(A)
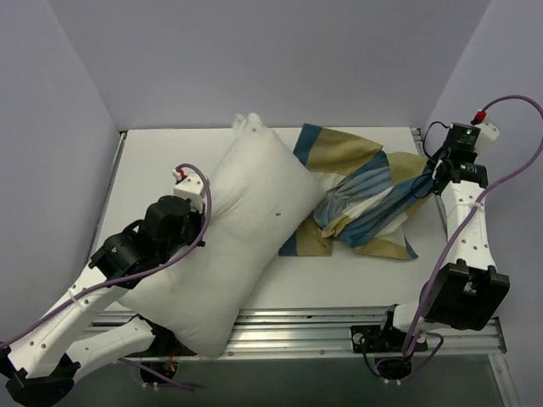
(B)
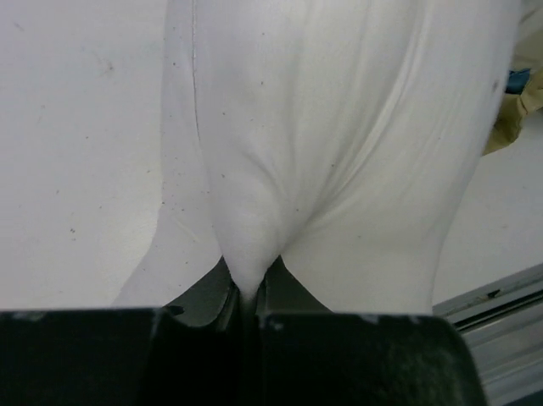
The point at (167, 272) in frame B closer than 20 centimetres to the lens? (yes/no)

No.

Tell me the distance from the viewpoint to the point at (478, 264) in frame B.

That's 40.0 centimetres.

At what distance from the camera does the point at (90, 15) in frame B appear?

42.7 centimetres.

